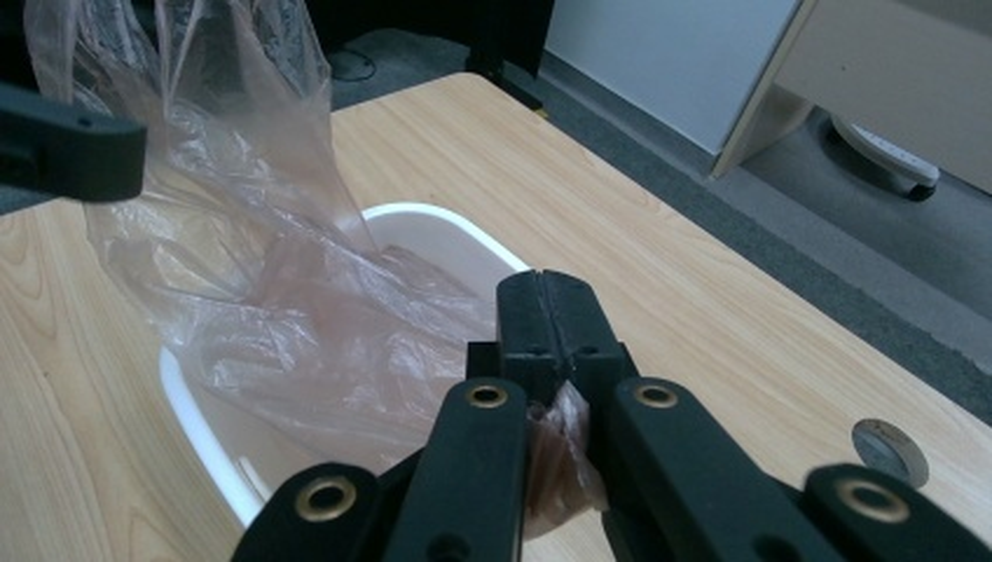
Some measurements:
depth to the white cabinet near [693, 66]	145.0 centimetres.
